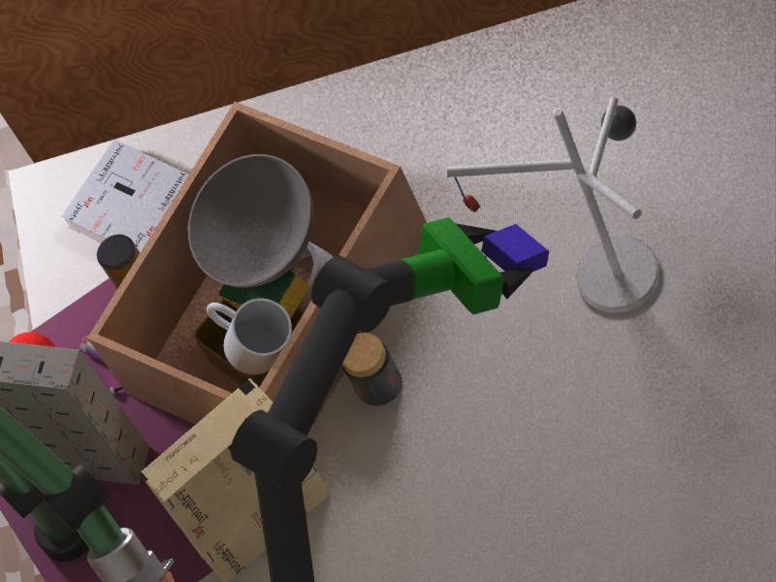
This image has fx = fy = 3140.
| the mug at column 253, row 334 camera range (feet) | 13.3 |
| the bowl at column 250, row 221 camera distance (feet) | 13.5 |
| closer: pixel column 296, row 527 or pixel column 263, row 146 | pixel column 296, row 527 |
